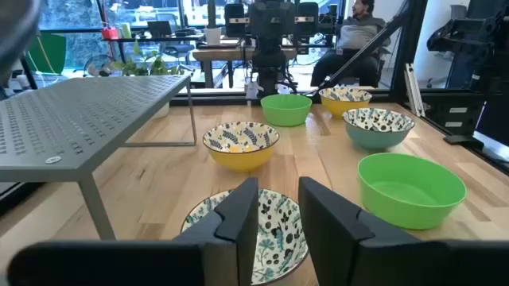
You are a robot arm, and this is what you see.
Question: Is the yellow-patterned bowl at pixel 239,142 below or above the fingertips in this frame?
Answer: Above.

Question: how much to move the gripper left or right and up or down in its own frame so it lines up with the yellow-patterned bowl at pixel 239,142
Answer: 1.6 inches to the left; 3.9 inches down.

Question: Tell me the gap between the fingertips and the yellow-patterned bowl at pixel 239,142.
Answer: 14.1 inches.

